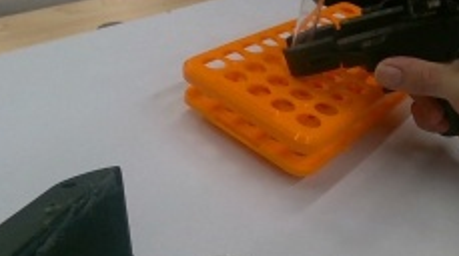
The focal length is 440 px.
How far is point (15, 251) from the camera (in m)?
0.060
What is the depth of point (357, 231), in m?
0.298
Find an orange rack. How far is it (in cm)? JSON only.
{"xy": [297, 119], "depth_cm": 30.1}
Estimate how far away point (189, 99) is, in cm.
33.8
